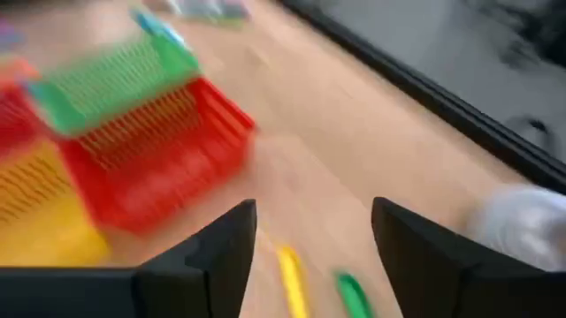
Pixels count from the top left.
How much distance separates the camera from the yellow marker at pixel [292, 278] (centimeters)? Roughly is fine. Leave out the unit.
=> 23
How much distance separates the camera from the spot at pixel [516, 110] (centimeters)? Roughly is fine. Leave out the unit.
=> 109
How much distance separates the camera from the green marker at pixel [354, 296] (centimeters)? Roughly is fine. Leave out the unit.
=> 23
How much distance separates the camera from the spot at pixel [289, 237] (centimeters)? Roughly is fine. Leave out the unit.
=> 26
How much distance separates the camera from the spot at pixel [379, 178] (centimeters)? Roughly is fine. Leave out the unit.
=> 29
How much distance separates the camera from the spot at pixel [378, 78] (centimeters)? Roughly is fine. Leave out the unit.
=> 39
